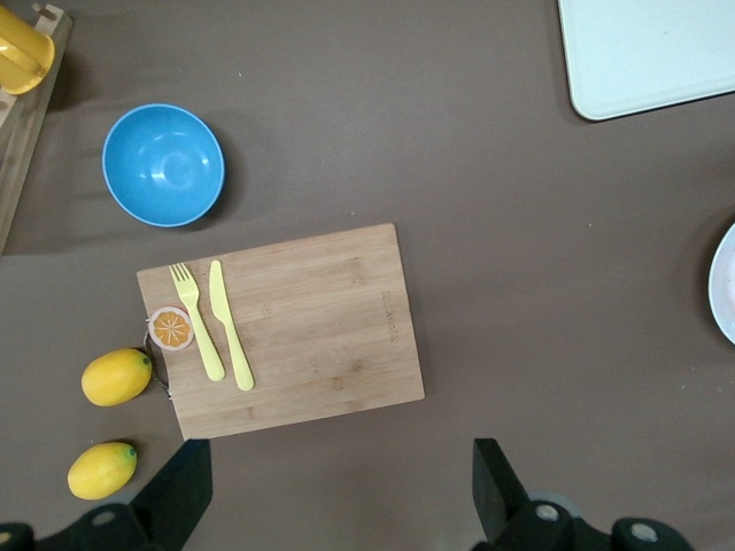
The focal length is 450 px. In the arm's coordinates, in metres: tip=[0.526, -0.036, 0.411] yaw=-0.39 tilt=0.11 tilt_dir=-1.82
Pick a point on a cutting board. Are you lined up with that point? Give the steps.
Cutting board: at (319, 303)
Spot straight below the gripper: (358, 266)
Gap right in the picture ~ -0.049 m
Gap up in the picture ~ -0.046 m
Picture right, in the arm's axes = (cos(yaw), sin(yaw)) = (cos(-0.39), sin(-0.39)) = (0.925, -0.380)
Picture up, in the arm's axes = (-sin(yaw), cos(yaw)) = (0.380, 0.925)
Move = gap right * picture right + gap up * picture up = -0.049 * (0.925, -0.380) + (-0.046) * (0.380, 0.925) = (-0.063, -0.024) m
New position = tip + move = (0.526, -0.036) + (-0.063, -0.024) = (0.463, -0.060) m
Length of the move = sqrt((-0.063)**2 + (-0.024)**2) = 0.067 m
Lined up (within 0.02 m)? 0.067 >= 0.02, so no
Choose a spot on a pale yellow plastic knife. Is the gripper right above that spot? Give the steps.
Pale yellow plastic knife: at (218, 293)
Spot straight below the gripper: (358, 266)
Gap right in the picture ~ -0.176 m
Gap up in the picture ~ -0.030 m
Picture right, in the arm's axes = (cos(yaw), sin(yaw)) = (cos(-0.39), sin(-0.39)) = (0.925, -0.380)
Picture up, in the arm's axes = (-sin(yaw), cos(yaw)) = (0.380, 0.925)
Move = gap right * picture right + gap up * picture up = -0.176 * (0.925, -0.380) + (-0.030) * (0.380, 0.925) = (-0.174, 0.039) m
New position = tip + move = (0.526, -0.036) + (-0.174, 0.039) = (0.352, 0.003) m
Length of the move = sqrt((-0.174)**2 + 0.039**2) = 0.178 m
Lined up (within 0.02 m)? 0.178 >= 0.02, so no
